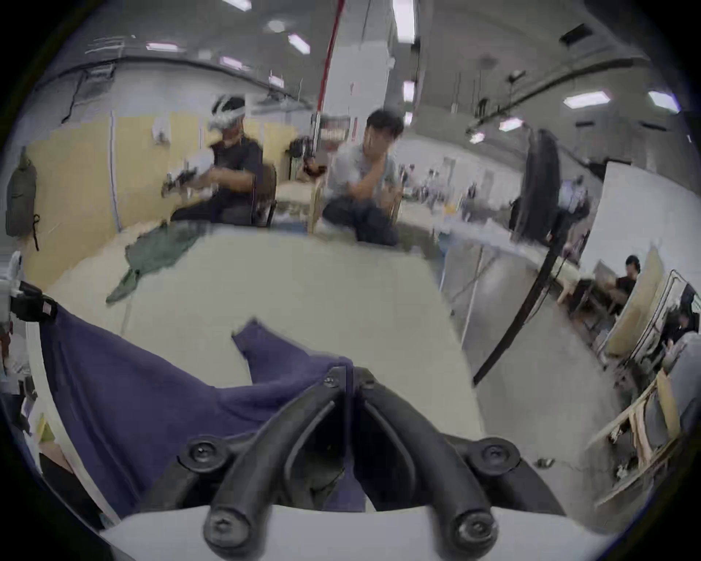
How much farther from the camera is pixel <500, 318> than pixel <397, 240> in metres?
Roughly 0.57 m.
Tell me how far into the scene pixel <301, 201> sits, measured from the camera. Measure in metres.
Roughly 1.73 m.
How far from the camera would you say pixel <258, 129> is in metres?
Roughly 2.11 m.
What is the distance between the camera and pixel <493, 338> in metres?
Roughly 1.44 m.
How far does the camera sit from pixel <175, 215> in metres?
Roughly 0.96 m.
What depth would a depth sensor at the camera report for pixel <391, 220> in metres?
Roughly 1.06 m.
